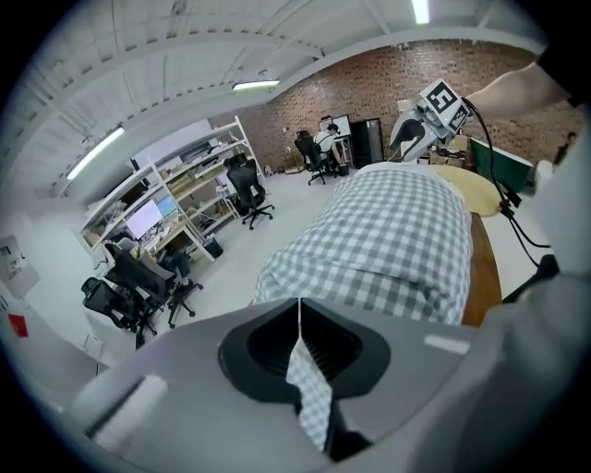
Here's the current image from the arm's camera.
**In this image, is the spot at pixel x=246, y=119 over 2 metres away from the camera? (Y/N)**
Y

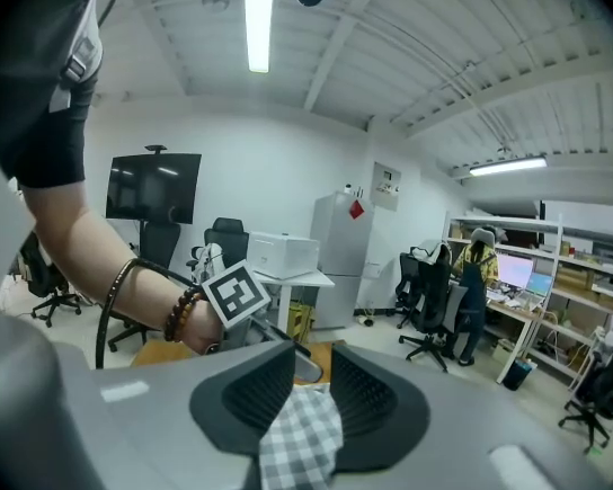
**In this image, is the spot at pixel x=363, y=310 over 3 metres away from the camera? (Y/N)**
N

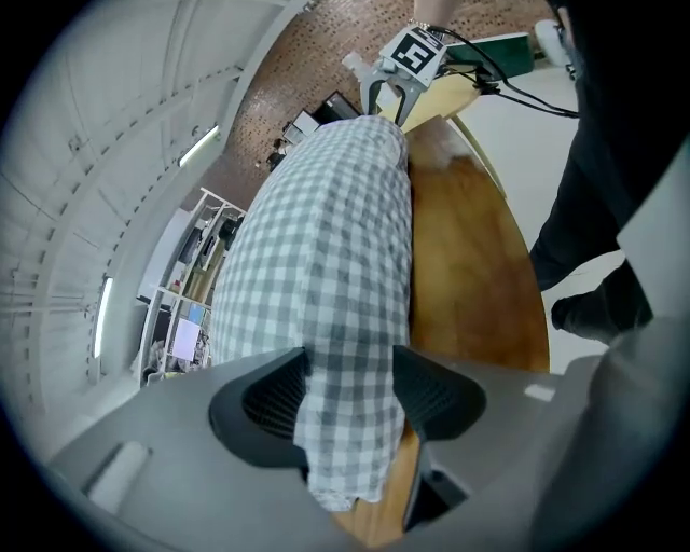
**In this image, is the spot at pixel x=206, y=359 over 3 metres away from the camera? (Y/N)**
N

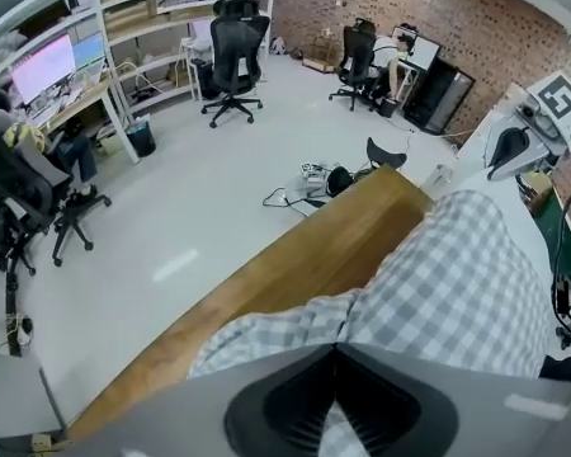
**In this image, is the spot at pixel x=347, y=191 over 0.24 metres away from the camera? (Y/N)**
Y

